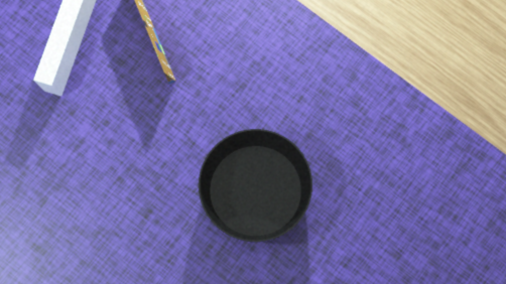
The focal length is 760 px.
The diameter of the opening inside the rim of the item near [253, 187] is 5.6 inches.
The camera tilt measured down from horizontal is 78 degrees.
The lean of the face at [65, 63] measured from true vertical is 1 degree.
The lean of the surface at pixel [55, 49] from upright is 90 degrees.
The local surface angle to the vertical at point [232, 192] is 90 degrees.
